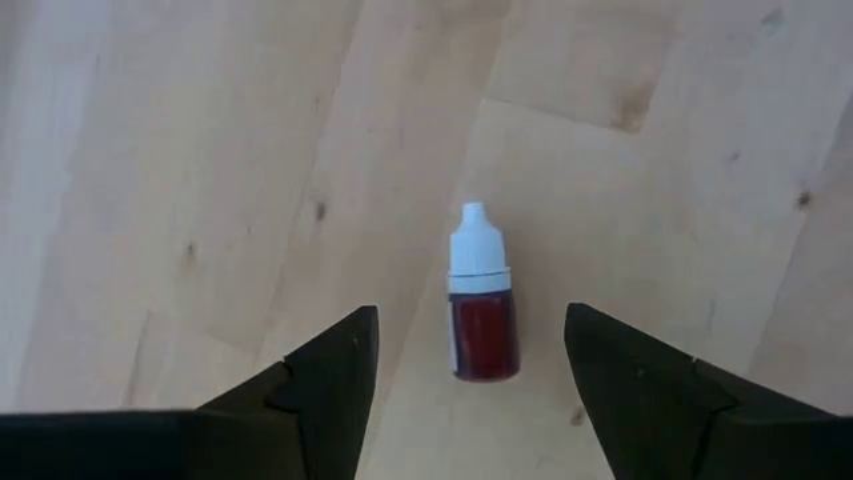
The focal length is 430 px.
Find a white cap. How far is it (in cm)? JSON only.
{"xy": [477, 275], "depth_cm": 11.4}
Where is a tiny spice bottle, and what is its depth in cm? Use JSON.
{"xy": [484, 338], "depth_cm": 11.2}
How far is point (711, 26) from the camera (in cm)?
11.6
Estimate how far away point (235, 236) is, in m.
0.144
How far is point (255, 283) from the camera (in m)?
0.143
